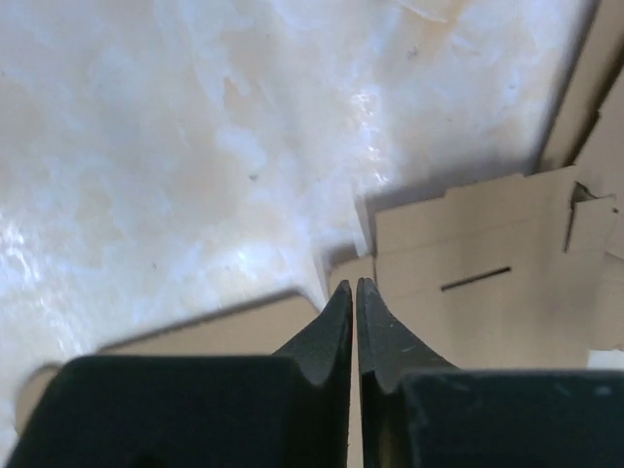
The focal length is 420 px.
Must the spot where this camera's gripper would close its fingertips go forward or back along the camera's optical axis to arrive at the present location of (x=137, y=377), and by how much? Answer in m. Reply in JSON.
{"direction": "back", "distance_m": 0.113}

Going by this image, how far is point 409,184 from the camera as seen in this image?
9.04 inches

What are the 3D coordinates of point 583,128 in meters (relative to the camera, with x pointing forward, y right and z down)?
(0.239, 0.166, -0.065)

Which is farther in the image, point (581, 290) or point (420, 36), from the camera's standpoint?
point (581, 290)

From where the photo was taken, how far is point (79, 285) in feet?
0.67

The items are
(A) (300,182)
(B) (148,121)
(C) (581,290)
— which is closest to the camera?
(B) (148,121)

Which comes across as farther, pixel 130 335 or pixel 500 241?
pixel 500 241

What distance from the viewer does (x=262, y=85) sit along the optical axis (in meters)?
0.20

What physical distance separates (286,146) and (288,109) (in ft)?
0.06

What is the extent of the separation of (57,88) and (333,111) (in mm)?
116

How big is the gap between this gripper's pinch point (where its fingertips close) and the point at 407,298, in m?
0.11

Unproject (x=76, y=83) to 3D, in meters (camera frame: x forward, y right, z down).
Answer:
(0.179, -0.094, -0.061)

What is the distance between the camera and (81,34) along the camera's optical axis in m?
0.17

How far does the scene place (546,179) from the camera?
0.769 feet

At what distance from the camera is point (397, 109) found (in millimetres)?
214

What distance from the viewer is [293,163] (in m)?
0.21

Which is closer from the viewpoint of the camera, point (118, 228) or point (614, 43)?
point (118, 228)

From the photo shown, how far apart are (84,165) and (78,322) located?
0.246 ft

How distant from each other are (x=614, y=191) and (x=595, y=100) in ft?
0.22

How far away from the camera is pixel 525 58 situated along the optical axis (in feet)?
0.73

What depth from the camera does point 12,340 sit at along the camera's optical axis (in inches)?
8.10

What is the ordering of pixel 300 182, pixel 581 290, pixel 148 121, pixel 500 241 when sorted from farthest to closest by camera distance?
pixel 581 290 → pixel 500 241 → pixel 300 182 → pixel 148 121

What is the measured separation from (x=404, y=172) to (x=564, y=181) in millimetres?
102

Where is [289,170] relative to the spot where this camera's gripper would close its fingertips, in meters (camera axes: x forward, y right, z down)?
(0.063, -0.027, -0.051)

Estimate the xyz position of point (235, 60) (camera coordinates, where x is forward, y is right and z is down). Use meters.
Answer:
(0.190, -0.033, -0.076)

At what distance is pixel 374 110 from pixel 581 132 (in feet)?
0.45

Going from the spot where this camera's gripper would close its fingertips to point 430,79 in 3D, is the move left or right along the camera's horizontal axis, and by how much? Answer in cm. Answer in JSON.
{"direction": "right", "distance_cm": 4.5}
